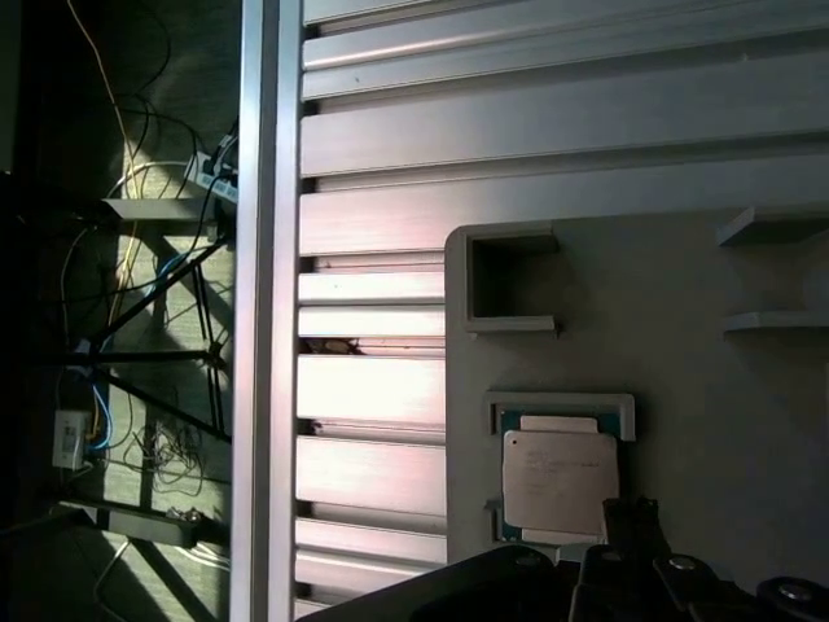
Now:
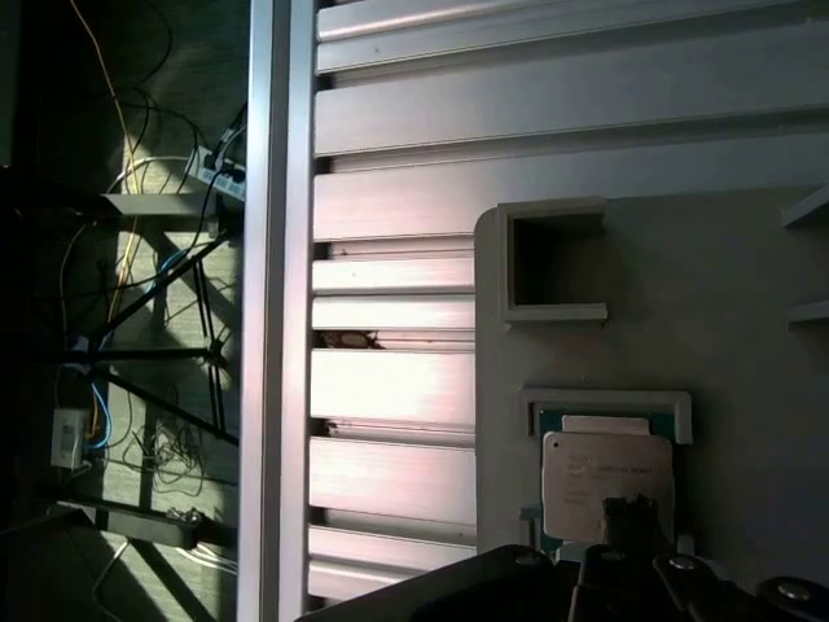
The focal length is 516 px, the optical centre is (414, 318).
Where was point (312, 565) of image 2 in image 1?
[299, 554]
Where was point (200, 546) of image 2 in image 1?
[199, 545]
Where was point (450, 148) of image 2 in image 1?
[422, 171]
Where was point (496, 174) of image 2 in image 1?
[465, 194]
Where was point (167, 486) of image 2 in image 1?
[167, 486]
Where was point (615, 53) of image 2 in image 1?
[571, 86]
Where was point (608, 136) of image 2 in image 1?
[564, 161]
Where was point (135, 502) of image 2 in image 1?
[136, 502]
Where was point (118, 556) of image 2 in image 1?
[119, 555]
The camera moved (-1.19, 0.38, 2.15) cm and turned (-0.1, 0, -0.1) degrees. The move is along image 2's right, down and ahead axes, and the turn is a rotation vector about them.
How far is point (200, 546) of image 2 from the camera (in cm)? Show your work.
Same point in image 1: (199, 545)
Lens distortion: small
Corrected for the turn = (199, 545) rotated by (0.1, 0, 0.1) degrees = (199, 544)
Disparity in y = 544 - 546 = -2 px, too small to triangulate
Estimated depth ~ 122.5 cm
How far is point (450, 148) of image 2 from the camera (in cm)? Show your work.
Same point in image 1: (422, 171)
Lens distortion: small
Corrected for the turn = (422, 171) rotated by (0.1, 0, 0.1) degrees = (422, 170)
Disparity in x = 422 - 450 = -28 px
Pixels from centre = 422 - 414 = 8 px
Depth = (focal length * move right - pixels from centre * move ahead) / disparity = (516 * (-1.19) - 8 * 2.15) / (-28) = (-614.04 - 17.2) / (-28) = -631.24 / (-28) = 22.5 cm
